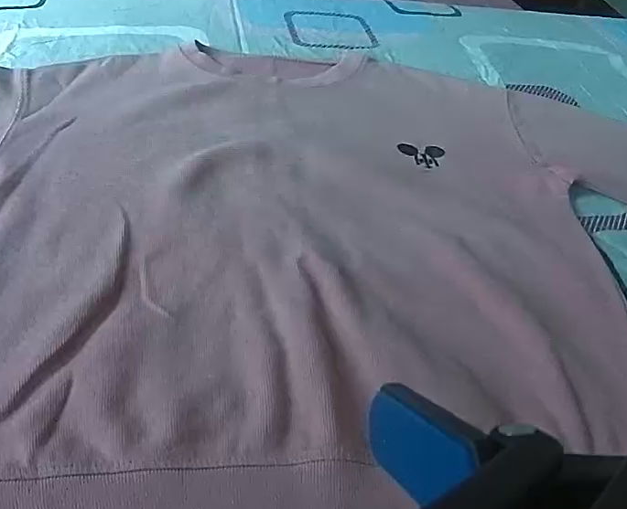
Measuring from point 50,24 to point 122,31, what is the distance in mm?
94

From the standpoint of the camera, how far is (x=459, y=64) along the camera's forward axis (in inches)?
30.47

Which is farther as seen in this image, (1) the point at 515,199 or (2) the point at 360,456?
(1) the point at 515,199

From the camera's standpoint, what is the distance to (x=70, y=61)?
2.214 ft

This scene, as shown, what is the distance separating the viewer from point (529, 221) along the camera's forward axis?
1.818 ft

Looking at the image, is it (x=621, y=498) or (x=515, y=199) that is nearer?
(x=621, y=498)

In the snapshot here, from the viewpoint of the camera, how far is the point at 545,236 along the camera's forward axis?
0.540 m

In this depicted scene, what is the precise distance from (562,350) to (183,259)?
0.881ft

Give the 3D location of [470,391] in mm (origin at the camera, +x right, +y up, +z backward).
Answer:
(98, -82, -403)

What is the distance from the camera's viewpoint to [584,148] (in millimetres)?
662

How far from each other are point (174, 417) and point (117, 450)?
0.037 metres

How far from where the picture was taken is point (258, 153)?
1.885 feet

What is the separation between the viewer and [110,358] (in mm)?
385

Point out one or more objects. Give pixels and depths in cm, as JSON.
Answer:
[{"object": "flat pink long-sleeved sweatshirt", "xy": [259, 264], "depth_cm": 46.8}]

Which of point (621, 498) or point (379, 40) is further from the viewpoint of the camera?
point (379, 40)

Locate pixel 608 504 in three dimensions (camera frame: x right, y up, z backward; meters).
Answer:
(0.042, -0.033, -0.083)

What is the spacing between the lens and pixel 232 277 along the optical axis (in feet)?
1.496

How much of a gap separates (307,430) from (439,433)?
0.258 metres
